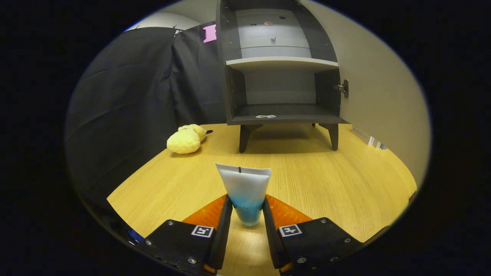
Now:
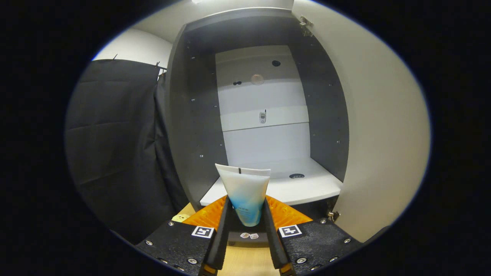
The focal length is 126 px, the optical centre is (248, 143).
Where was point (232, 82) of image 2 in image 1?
[249, 24]
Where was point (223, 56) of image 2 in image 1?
[241, 12]
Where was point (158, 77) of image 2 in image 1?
[175, 35]
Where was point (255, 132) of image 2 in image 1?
[267, 50]
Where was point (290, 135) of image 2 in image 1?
[295, 54]
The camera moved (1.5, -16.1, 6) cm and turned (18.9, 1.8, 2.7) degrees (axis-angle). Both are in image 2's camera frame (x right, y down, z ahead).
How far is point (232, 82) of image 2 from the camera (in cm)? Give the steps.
In image 1: (249, 24)
Lens distortion: too large to triangulate
Depth by eye ~ 24.2 cm
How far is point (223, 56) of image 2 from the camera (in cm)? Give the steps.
In image 1: (241, 12)
Lens distortion: too large to triangulate
Depth by eye ~ 23.1 cm
